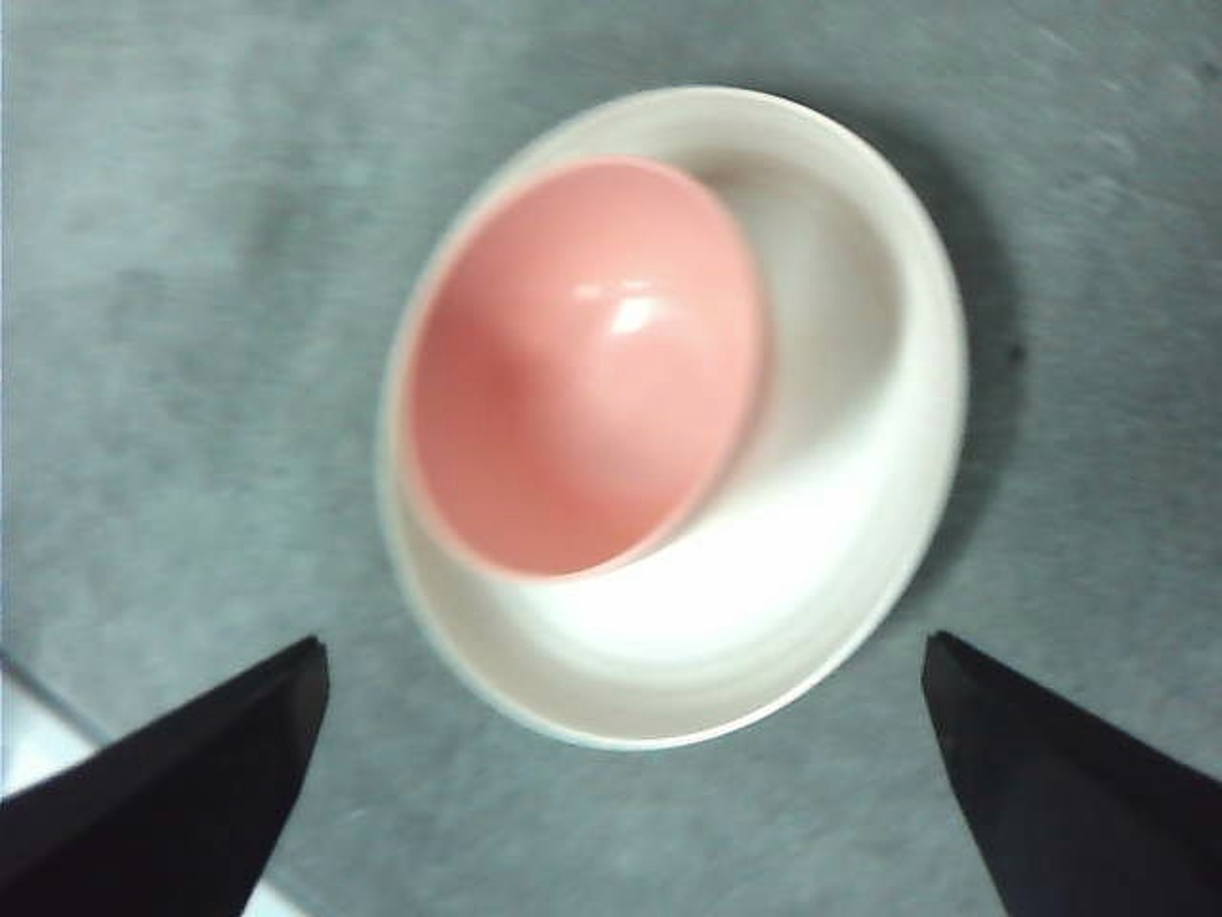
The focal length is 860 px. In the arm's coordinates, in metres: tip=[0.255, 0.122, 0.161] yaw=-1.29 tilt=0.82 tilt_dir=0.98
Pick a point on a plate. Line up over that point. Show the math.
Plate: at (869, 440)
Spot straight below the gripper: (915, 659)
Gap right in the picture: about -0.007 m
Gap up in the picture: about 0.061 m
Picture right, in the arm's axes = (cos(yaw), sin(yaw)) = (cos(-1.29), sin(-1.29)) = (0.277, -0.961)
Picture up, in the arm's axes = (-sin(yaw), cos(yaw)) = (0.961, 0.277)
Move = gap right * picture right + gap up * picture up = -0.007 * (0.277, -0.961) + 0.061 * (0.961, 0.277) = (0.057, 0.024) m
Goal = tip + move = (0.255, 0.122) + (0.057, 0.024) = (0.312, 0.146) m
Length of the move = sqrt(0.057^2 + 0.024^2) = 0.062 m
Lined up already (within 0.02 m)? 0.062 >= 0.02, so no
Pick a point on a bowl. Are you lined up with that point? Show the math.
Bowl: at (583, 365)
Spot straight below the gripper: (915, 659)
Gap right in the picture: about -0.101 m
Gap up in the picture: about 0.097 m
Picture right, in the arm's axes = (cos(yaw), sin(yaw)) = (cos(-1.29), sin(-1.29)) = (0.277, -0.961)
Picture up, in the arm's axes = (-sin(yaw), cos(yaw)) = (0.961, 0.277)
Move = gap right * picture right + gap up * picture up = -0.101 * (0.277, -0.961) + 0.097 * (0.961, 0.277) = (0.065, 0.124) m
Goal = tip + move = (0.255, 0.122) + (0.065, 0.124) = (0.320, 0.246) m
Length of the move = sqrt(0.065^2 + 0.124^2) = 0.140 m
Lined up (within 0.02 m)? 0.140 >= 0.02, so no
